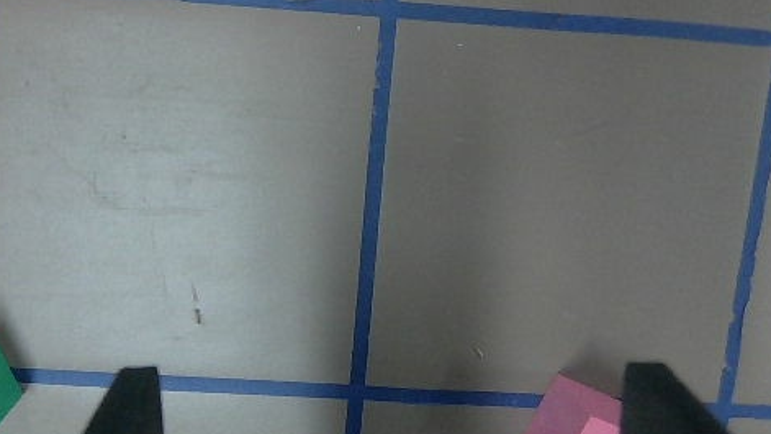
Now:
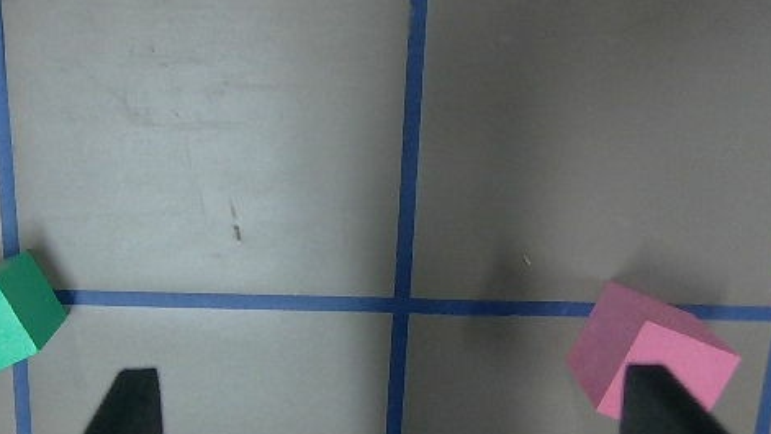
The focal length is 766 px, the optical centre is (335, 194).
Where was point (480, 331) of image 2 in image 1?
[432, 420]
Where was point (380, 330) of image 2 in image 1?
[335, 416]
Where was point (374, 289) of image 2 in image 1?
[330, 375]
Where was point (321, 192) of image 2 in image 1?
[282, 279]
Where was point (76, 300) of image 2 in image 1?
[33, 379]
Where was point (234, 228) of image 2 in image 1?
[195, 311]
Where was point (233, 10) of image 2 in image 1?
[204, 103]
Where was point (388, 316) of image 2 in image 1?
[343, 403]
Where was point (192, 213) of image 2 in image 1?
[154, 296]
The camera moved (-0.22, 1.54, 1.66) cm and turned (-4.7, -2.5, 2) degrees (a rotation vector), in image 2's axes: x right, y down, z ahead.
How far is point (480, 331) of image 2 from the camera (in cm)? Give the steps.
Same point in image 1: (432, 420)
Lens distortion: small
Without the rotation = (432, 420) rotated by (4.7, 2.5, -2) degrees = (471, 350)
Parallax in y = 350 − 331 = 19 px
Pixels from centre = 350 − 194 = 156 px
Depth = (focal length × move down − pixels from centre × move ahead) / parallax = (766 × 1.54 − 156 × 1.66) / 19 = (1179.64 − 258.96) / 19 = 920.68 / 19 = 48.5 cm
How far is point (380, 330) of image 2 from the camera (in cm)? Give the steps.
Same point in image 1: (335, 416)
Lens distortion: small
Without the rotation = (335, 416) rotated by (4.7, 2.5, -2) degrees = (375, 349)
Parallax in y = 349 − 330 = 19 px
Pixels from centre = 349 − 194 = 155 px
Depth = (focal length × move down − pixels from centre × move ahead) / parallax = (766 × 1.54 − 155 × 1.66) / 19 = (1179.64 − 257.3) / 19 = 922.34 / 19 = 48.5 cm
